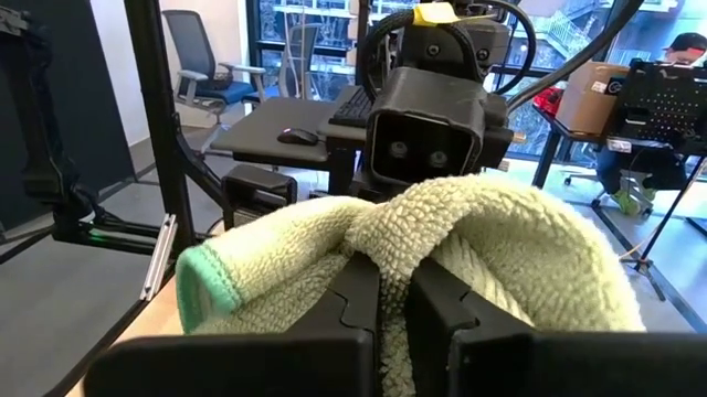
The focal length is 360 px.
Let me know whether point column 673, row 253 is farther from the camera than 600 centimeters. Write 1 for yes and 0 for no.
0
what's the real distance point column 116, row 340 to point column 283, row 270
60.1 centimeters
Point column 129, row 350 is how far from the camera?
3.5 centimeters
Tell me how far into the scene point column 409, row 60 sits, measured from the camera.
21.0 centimeters
